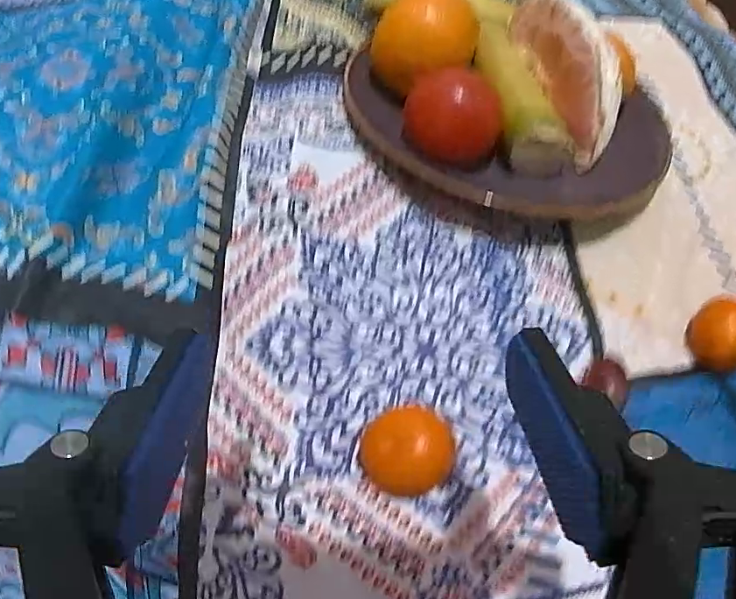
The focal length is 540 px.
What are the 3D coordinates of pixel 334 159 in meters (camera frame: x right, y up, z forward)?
(-0.017, 0.069, 0.261)

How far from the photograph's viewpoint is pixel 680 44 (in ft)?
1.141

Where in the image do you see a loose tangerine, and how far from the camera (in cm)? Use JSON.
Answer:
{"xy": [406, 447], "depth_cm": 18.0}

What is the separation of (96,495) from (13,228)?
0.704ft

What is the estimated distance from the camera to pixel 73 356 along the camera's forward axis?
0.641 feet

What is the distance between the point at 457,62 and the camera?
0.258 meters

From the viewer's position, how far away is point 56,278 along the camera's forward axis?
0.208 metres

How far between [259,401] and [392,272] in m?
0.082

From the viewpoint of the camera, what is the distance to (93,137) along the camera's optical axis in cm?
23.5

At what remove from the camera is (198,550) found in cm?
16.5

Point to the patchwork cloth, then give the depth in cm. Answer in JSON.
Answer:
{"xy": [53, 124], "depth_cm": 24.1}

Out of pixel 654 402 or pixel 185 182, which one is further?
pixel 185 182

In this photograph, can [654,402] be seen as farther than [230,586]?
Yes

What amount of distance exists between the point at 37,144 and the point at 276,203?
5.32 inches

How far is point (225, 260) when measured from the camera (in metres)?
0.234

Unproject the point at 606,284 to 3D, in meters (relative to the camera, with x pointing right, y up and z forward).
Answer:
(0.115, 0.004, 0.244)

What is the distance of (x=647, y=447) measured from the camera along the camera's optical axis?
0.244 feet
